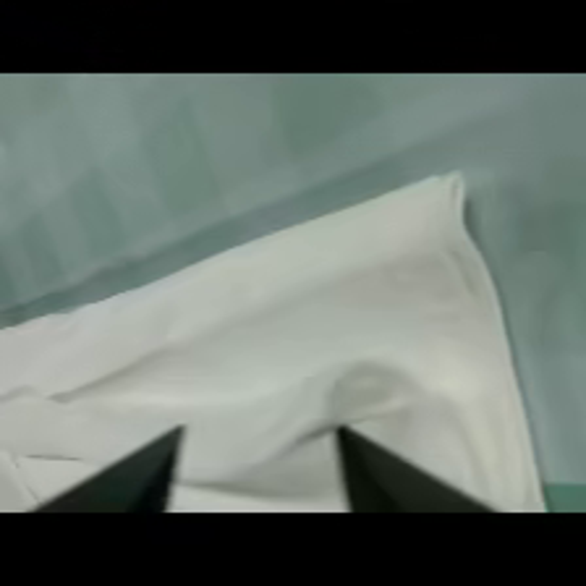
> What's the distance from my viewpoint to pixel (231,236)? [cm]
Around 25.9 cm.
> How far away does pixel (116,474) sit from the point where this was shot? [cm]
Around 15.2 cm.
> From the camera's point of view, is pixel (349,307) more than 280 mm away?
Nope.
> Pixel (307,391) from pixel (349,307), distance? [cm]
Around 4.7 cm.
